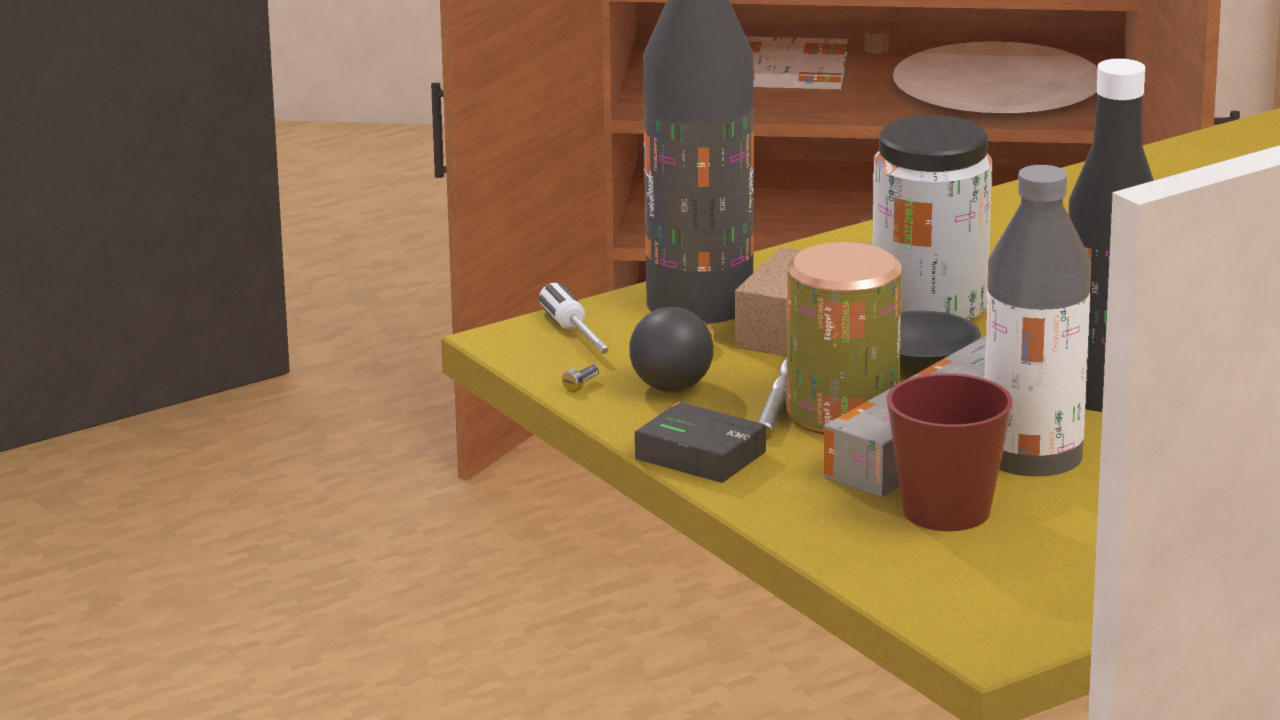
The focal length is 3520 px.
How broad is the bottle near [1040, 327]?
6 cm.
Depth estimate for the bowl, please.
242 cm.
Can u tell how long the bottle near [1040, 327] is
20 cm.
